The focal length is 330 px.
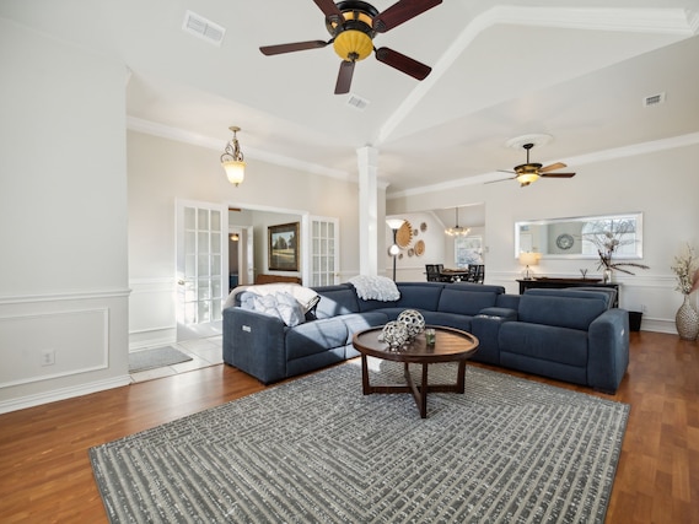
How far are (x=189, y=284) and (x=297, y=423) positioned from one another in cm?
337

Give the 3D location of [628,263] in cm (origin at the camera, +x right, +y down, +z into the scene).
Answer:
(462, 2, 529)

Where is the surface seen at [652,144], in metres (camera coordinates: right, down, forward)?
(4.71, -1.83, 4.93)

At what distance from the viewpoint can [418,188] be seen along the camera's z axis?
8.26 meters

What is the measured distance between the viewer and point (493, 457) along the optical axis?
192 cm

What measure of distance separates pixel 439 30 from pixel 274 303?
3.54 meters

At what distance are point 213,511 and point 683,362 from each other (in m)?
4.78

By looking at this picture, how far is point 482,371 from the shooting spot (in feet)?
11.1

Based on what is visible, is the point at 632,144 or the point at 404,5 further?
the point at 632,144

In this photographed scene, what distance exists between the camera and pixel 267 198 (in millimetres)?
5894

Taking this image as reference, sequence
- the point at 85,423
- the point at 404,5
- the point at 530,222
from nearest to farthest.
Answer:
1. the point at 404,5
2. the point at 85,423
3. the point at 530,222

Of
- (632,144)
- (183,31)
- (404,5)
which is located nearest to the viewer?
(404,5)

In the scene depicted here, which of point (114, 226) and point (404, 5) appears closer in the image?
point (404, 5)

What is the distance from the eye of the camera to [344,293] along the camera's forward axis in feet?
15.3

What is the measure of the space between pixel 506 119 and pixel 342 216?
3.74 m

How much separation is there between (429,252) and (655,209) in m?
6.17

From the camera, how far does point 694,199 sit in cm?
468

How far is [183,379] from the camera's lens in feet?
11.2

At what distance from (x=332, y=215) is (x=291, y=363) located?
4.13 meters

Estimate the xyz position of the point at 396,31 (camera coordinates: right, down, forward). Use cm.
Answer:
(51, -249, 358)

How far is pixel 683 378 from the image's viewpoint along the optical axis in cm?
308

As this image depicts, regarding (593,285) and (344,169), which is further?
(344,169)

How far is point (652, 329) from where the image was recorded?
5.05 meters
